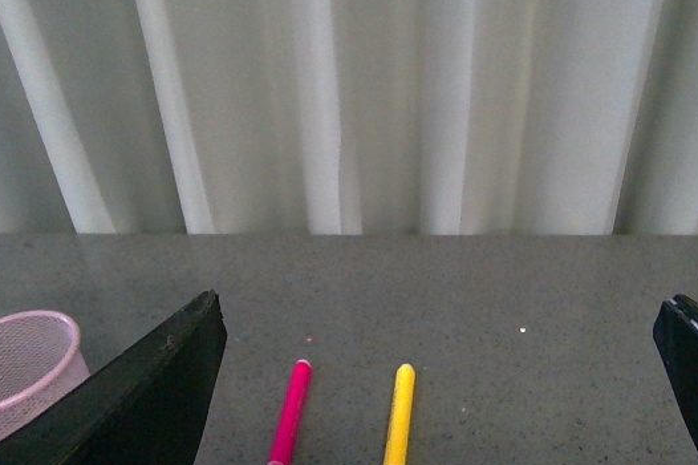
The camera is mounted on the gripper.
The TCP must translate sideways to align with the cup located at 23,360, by 269 mm left.
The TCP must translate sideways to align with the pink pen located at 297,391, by 82 mm left.
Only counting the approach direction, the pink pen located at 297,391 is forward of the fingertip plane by 214 mm.
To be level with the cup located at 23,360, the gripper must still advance 186 mm.
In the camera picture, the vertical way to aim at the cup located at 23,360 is down.
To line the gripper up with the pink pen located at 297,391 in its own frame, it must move 287 mm down.
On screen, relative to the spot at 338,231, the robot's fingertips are lower.
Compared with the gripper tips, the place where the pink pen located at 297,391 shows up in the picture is lower.
